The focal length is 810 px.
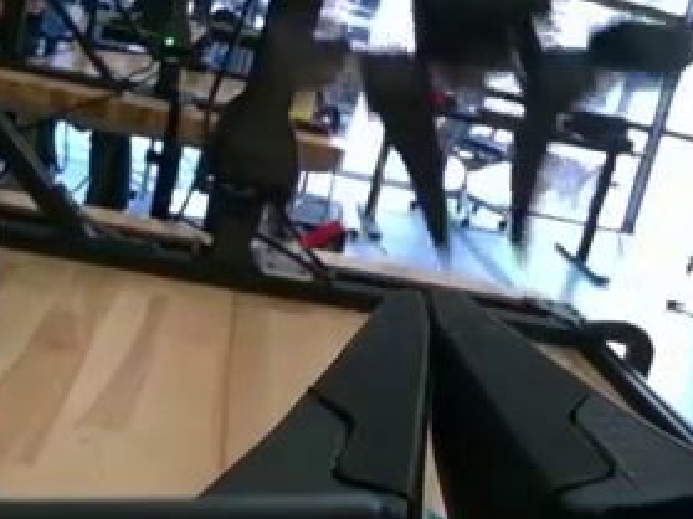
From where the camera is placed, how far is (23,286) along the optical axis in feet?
2.150

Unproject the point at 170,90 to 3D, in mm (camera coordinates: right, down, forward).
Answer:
(-380, -366, 1731)

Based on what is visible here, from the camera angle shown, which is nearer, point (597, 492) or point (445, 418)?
point (597, 492)

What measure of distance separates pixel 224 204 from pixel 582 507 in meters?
0.716

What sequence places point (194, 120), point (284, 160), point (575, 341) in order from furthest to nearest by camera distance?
1. point (194, 120)
2. point (575, 341)
3. point (284, 160)

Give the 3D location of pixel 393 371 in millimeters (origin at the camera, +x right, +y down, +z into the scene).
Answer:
(5, 11, 80)

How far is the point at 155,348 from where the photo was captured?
60.2 centimetres

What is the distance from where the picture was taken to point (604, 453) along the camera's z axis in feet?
0.213

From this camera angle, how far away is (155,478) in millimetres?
454

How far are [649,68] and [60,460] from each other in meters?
0.358

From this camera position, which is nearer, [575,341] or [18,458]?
[18,458]

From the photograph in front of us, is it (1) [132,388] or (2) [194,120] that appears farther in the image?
(2) [194,120]

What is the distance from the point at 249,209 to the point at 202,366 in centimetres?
20.8

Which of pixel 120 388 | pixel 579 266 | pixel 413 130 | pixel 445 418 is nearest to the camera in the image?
pixel 445 418

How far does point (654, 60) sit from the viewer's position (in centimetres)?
32.2

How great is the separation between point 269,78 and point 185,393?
0.269 metres

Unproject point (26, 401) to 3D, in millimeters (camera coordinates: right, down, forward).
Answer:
(-193, 84, 498)

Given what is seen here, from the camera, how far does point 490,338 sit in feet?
0.292

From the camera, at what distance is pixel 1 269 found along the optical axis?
67.7 centimetres

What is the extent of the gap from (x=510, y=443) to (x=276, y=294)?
69.7 cm

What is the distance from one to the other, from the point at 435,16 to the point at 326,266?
19.45 inches

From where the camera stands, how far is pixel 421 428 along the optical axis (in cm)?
7.1

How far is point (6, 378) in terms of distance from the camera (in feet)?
1.698
